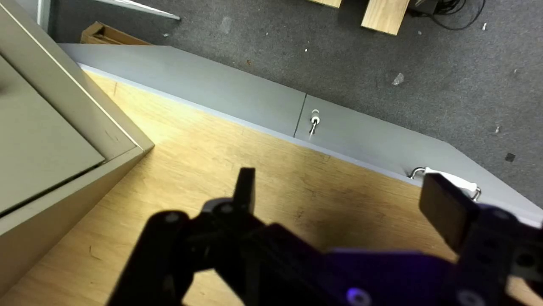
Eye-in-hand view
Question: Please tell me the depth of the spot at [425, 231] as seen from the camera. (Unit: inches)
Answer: 19.6 inches.

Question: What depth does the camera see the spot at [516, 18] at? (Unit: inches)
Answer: 46.8 inches.

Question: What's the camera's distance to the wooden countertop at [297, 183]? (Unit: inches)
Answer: 19.6 inches.

